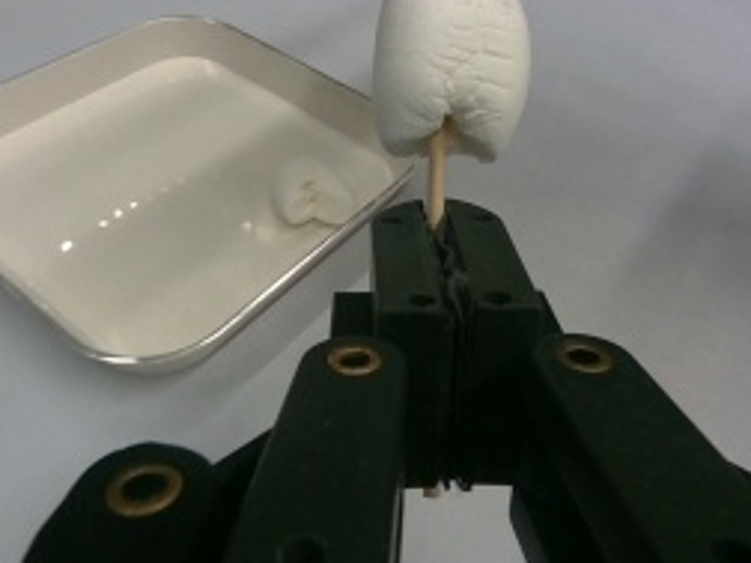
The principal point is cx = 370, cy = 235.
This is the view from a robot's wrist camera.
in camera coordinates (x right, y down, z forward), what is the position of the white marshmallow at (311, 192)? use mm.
-23, -17, 252

